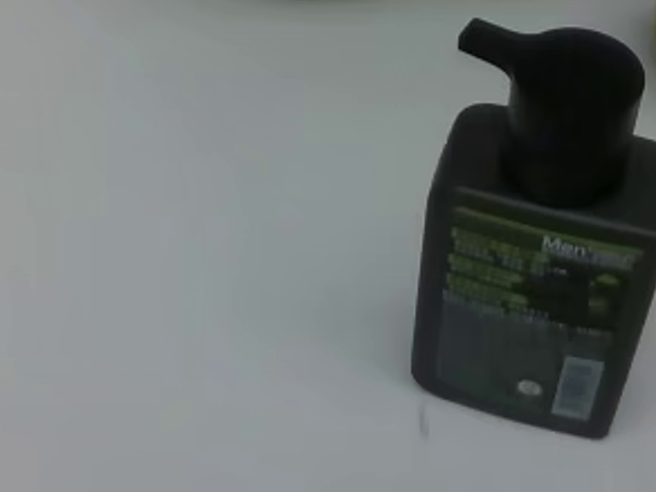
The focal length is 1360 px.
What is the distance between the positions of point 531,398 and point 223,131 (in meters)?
0.155

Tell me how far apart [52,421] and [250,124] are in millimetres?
136

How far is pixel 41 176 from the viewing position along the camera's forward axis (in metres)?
0.477

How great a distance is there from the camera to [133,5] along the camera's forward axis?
1.741 ft

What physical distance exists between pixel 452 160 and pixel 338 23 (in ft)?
0.601

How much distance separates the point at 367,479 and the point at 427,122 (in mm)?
147

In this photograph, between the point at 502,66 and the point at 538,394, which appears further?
the point at 538,394

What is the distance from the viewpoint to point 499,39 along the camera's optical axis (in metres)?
0.334

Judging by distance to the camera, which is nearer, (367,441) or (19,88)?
(367,441)

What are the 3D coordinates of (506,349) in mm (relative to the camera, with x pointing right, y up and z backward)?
(51, -30, -393)

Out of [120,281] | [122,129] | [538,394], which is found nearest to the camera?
[538,394]

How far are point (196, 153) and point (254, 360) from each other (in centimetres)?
9.0

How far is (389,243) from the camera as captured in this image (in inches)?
18.19

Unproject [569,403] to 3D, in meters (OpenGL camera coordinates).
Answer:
(0.071, -0.046, -0.404)

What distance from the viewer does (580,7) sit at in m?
0.538

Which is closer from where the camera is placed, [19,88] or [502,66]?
[502,66]

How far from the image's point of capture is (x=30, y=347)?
0.433 m

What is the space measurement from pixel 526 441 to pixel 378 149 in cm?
12.5

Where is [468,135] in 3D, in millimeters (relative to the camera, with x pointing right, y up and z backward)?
(38, 29, -363)

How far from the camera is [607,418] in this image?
0.408 m

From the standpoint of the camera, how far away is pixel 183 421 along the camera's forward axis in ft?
1.372

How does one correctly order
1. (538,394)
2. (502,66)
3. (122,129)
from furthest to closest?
(122,129) → (538,394) → (502,66)

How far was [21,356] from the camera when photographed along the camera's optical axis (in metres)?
0.432
